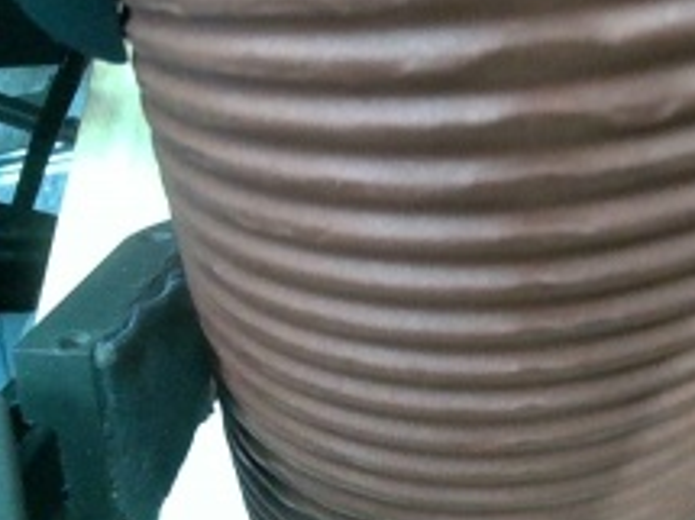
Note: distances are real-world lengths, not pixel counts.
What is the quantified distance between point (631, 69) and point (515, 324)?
0.020 metres

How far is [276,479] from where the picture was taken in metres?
0.075

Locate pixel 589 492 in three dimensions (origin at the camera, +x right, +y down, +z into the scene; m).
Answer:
(0.022, 0.021, 0.064)

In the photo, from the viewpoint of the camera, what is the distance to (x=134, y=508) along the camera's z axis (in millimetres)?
74

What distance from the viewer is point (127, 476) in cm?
7.3

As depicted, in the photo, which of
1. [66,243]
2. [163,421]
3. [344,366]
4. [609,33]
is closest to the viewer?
[609,33]

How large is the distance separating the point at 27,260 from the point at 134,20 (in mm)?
286

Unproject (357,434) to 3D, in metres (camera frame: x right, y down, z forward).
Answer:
(0.001, 0.015, 0.063)

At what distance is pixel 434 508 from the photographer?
66 mm

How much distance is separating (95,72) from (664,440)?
0.329 meters

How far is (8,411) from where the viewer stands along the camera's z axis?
67 mm

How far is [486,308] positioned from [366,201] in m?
0.012

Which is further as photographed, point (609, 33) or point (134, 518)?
point (134, 518)

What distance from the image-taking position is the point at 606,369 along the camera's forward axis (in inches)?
2.13

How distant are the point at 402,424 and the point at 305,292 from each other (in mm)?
15

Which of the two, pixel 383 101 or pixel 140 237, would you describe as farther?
pixel 140 237

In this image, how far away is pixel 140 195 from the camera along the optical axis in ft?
0.913

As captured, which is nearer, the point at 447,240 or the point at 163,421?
the point at 447,240

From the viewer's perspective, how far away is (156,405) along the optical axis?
0.252 ft

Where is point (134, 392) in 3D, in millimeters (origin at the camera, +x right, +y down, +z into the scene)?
(-21, 13, 72)

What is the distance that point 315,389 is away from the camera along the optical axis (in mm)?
62

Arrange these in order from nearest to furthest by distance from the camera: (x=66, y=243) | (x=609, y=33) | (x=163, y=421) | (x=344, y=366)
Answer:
(x=609, y=33)
(x=344, y=366)
(x=163, y=421)
(x=66, y=243)
